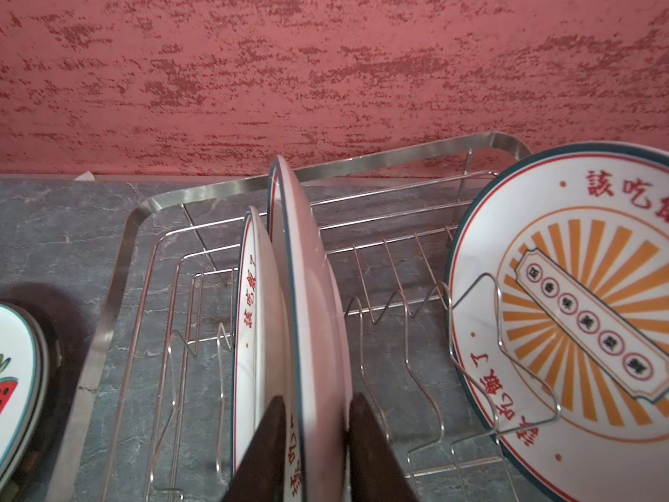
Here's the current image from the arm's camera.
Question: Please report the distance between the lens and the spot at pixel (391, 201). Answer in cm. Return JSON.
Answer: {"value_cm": 36.6}

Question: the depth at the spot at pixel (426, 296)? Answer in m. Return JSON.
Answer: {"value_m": 0.303}

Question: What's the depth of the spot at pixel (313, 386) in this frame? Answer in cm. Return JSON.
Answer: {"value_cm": 7.4}

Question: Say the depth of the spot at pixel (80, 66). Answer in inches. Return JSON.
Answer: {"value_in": 12.3}

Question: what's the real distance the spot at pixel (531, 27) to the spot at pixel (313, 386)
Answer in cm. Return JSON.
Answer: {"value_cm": 31.8}

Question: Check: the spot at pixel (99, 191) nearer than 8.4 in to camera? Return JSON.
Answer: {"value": false}

